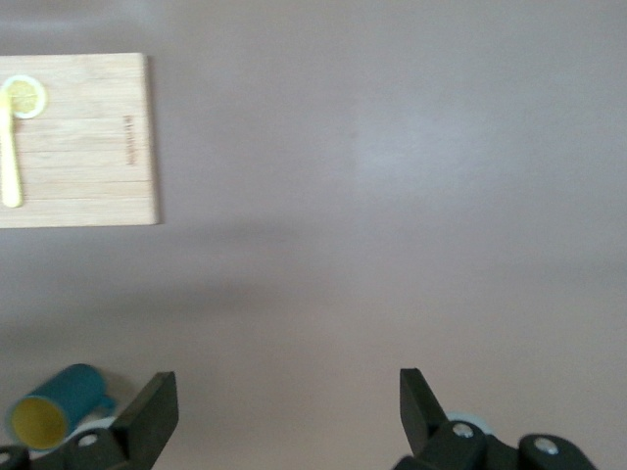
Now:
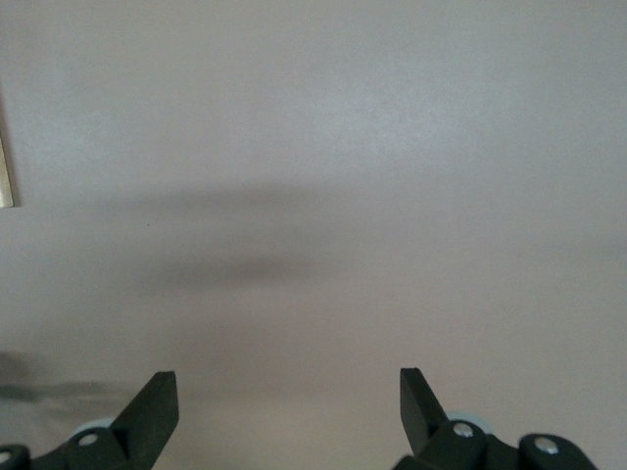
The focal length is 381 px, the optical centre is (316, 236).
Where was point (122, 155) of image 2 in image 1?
[266, 173]
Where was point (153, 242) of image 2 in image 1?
[288, 255]
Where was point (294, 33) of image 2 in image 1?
[431, 65]
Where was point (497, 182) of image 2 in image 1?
[612, 197]
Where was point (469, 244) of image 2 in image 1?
[586, 254]
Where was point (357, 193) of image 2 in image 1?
[483, 208]
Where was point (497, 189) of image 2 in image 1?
[612, 203]
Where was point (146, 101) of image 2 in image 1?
[292, 124]
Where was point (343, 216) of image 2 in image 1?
[469, 230]
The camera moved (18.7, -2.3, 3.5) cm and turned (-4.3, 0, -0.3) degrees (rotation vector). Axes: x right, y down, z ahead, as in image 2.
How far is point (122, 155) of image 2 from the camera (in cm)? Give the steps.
Same point in image 1: (266, 173)
Lens distortion: small
With the camera's turn undone = (266, 173) rotated by (4.3, 0, 0.3) degrees = (266, 143)
Shift in x = 266 - 122 = 144 px
Pixels from centre = 266 - 316 = -50 px
Depth = (focal length * move right - pixels from centre * move ahead) / shift = (381 * 18.7 - (-50) * 3.5) / 144 = (7124.7 - (-175)) / 144 = 7299.7 / 144 = 50.7 cm
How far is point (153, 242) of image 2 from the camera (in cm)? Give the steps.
Same point in image 1: (288, 255)
Lens distortion: small
With the camera's turn undone = (288, 255) rotated by (4.3, 0, 0.3) degrees = (288, 226)
Shift in x = 288 - 153 = 135 px
Pixels from centre = 288 - 316 = -28 px
Depth = (focal length * move right - pixels from centre * move ahead) / shift = (381 * 18.7 - (-28) * 3.5) / 135 = (7124.7 - (-98)) / 135 = 7222.7 / 135 = 53.5 cm
